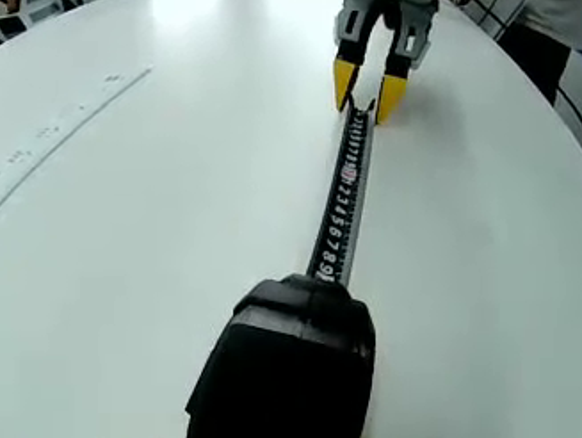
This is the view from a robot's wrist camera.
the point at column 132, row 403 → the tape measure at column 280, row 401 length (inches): 4.3
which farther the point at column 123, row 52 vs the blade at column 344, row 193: point at column 123, row 52
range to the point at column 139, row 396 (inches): 5.9
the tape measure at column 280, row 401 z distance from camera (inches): 2.9
